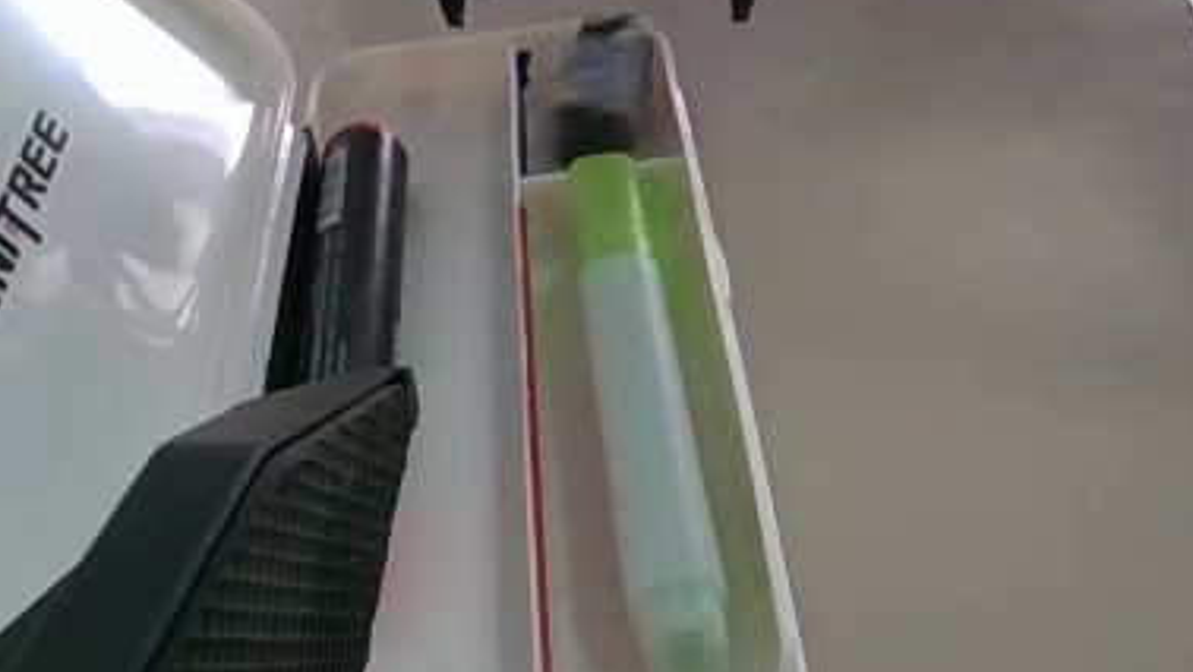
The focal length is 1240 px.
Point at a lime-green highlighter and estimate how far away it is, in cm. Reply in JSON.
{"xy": [673, 578], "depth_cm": 21.3}
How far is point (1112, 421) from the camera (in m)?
0.236
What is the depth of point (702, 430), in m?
0.238
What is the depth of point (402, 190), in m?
0.280
